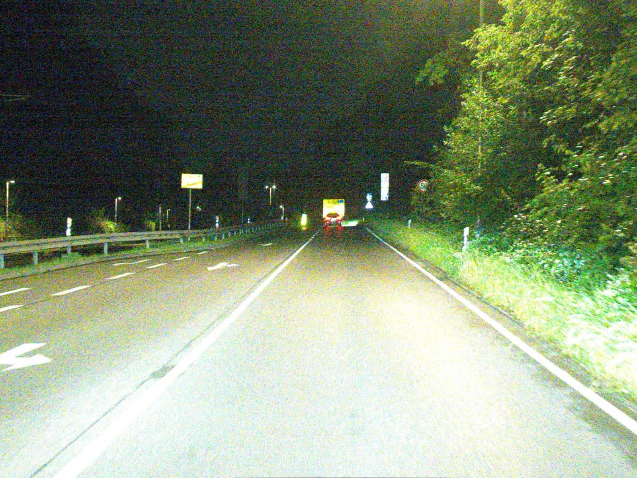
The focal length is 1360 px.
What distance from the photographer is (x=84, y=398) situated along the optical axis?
10.8 metres

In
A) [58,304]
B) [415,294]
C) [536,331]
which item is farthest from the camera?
[415,294]

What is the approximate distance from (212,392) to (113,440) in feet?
8.12

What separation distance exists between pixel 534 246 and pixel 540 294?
582 centimetres

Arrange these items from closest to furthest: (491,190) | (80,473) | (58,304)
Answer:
(80,473), (58,304), (491,190)

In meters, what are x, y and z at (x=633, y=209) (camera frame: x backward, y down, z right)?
(-15.40, -0.33, 3.56)

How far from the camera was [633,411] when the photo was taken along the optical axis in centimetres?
1041

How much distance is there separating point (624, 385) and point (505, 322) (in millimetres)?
6468

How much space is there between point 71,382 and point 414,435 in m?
3.86

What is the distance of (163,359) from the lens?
1371 cm

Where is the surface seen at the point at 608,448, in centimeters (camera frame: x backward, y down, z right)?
(-868, 133, 185)

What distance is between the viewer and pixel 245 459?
325 inches

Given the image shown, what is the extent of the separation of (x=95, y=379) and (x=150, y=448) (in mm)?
3612

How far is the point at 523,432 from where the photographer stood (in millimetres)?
9338

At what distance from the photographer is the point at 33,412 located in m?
9.98

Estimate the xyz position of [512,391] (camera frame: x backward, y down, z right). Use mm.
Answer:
(-11403, 1270, 1625)

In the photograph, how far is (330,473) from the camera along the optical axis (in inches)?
307

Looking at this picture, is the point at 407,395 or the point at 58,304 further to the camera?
the point at 58,304

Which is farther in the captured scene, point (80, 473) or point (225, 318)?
point (225, 318)

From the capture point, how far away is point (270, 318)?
62.1 ft

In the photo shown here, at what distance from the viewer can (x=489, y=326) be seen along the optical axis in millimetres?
17505

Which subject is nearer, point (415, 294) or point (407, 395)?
point (407, 395)

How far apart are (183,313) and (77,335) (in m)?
3.46
